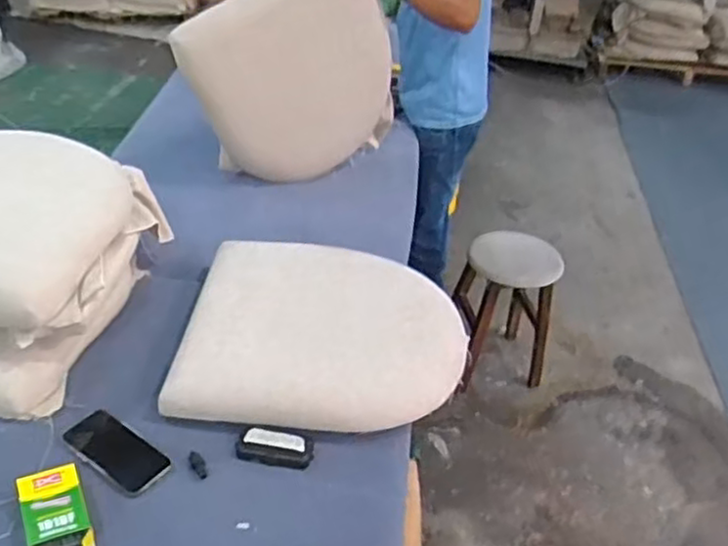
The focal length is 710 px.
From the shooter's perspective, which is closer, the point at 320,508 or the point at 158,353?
the point at 320,508

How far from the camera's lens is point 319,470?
3.217 ft

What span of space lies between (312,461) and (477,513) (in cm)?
100.4

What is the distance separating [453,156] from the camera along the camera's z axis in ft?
7.195

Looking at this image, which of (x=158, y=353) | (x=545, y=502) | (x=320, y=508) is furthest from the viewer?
(x=545, y=502)

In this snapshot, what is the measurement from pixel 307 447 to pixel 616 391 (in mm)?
1621

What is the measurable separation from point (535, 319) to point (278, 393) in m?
1.421

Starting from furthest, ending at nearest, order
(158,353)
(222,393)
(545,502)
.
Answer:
1. (545,502)
2. (158,353)
3. (222,393)

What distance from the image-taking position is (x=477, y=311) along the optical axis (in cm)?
230.9

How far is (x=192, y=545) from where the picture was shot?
2.838 ft

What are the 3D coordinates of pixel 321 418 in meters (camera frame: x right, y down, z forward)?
(-0.064, 0.213, 1.015)

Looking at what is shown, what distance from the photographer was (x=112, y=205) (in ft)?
3.922

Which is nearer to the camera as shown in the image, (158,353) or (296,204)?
(158,353)

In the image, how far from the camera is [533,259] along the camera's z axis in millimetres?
2123

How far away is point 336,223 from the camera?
5.635 ft

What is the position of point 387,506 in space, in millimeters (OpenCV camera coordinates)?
(32, 327, 968)

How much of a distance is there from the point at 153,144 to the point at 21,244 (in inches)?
38.23

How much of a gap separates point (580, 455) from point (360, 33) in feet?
4.241

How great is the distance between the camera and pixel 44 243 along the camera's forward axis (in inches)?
40.15

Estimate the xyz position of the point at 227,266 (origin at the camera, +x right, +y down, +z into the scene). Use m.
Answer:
(-0.258, -0.011, 1.319)

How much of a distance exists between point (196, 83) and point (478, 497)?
1273 mm

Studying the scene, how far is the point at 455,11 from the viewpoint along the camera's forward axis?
176.1cm

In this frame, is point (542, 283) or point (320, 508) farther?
point (542, 283)
